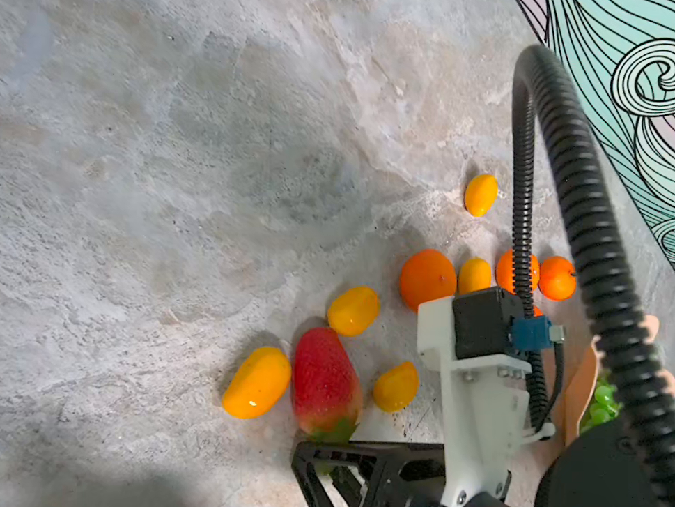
Which is farther out, pixel x=228, y=20 or pixel x=164, y=223? Use a full sentence. Of the pair pixel x=228, y=20 and pixel x=164, y=223, the one farther out is pixel x=228, y=20.
Is the gap between the camera and pixel x=350, y=278 smaller than 500 mm? Write 1 for yes and 0 for no. 1
Let me check the distance from pixel x=161, y=324 to pixel x=398, y=346. Measure in mm. Use a full sentence. The segment joining pixel x=161, y=324 and pixel x=398, y=346 has a length of 157 mm.
How far away from the viewer does pixel x=296, y=49 sit? Measure in mm. Use a full sentence. From where the picture was taken, pixel x=296, y=49 is about 316 mm away.
I want the one farther from the camera, pixel x=121, y=227 or pixel x=398, y=346. Use a full sentence. Between pixel x=121, y=227 and pixel x=398, y=346, the object deeper in the scene is pixel x=398, y=346.
camera to pixel x=161, y=324 distance pls
Measure in mm. Use a full sentence. Measured from the camera, pixel x=161, y=324 is 242 mm away.
